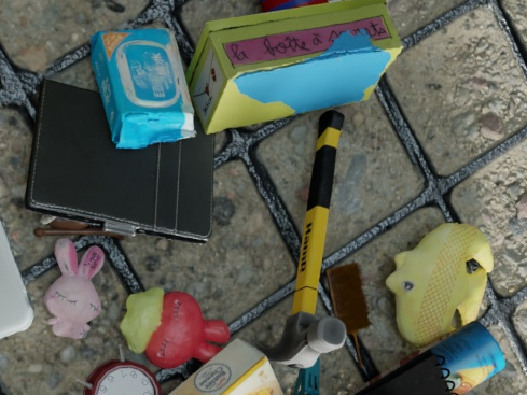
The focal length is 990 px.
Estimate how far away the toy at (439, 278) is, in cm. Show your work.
Edge pixels: (394, 308), (492, 252)
Real size across the line of sight: about 14.0 cm
Apparent size = sqrt((492 - 394)^2 + (308 - 252)^2) = 113 px
Depth = focal length * real size / apparent size = 990 * 14.0 / 113 = 122.7 cm
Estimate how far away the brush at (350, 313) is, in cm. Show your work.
Edge pixels: (342, 264), (366, 381)
Real size across the line of sight: about 14.8 cm
Apparent size = sqrt((366 - 342)^2 + (381 - 264)^2) = 119 px
Depth = focal length * real size / apparent size = 990 * 14.8 / 119 = 123.1 cm
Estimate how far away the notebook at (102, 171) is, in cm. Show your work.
Edge pixels: (31, 144), (213, 187)
Real size across the line of sight: about 20.7 cm
Apparent size = sqrt((213 - 31)^2 + (187 - 144)^2) = 187 px
Depth = focal length * real size / apparent size = 990 * 20.7 / 187 = 109.6 cm
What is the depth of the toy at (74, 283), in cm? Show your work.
Edge pixels: (92, 246), (72, 339)
Real size across the line of sight: about 10.6 cm
Apparent size = sqrt((92 - 72)^2 + (339 - 246)^2) = 95 px
Depth = focal length * real size / apparent size = 990 * 10.6 / 95 = 110.5 cm
